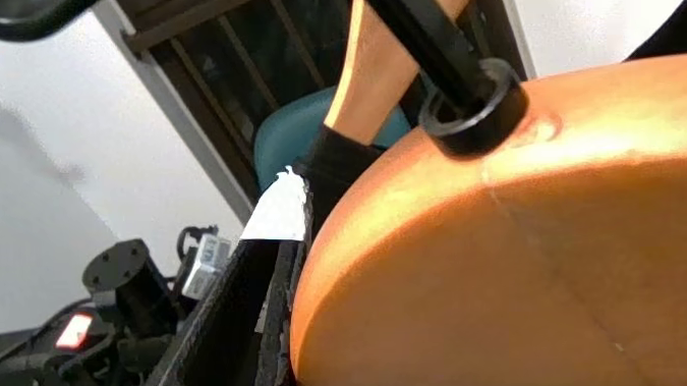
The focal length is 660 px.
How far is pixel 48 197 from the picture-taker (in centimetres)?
161.7

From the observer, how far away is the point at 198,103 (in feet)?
5.550

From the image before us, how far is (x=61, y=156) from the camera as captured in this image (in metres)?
1.664

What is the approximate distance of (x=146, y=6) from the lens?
155.1 cm

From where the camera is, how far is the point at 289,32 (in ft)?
5.288

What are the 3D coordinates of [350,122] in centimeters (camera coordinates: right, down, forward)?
(0.4, -2.8, 26.7)

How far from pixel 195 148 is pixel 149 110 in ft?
0.494

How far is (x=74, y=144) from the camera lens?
1651 millimetres

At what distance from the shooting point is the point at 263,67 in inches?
65.52

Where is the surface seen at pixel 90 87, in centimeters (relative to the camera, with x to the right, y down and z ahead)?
(-58.7, -24.5, 157.7)

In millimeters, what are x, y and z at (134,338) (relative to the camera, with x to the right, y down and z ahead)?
(-170, 120, 544)

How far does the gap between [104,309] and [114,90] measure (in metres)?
1.177

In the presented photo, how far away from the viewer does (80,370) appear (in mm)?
555

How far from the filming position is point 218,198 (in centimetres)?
176.5
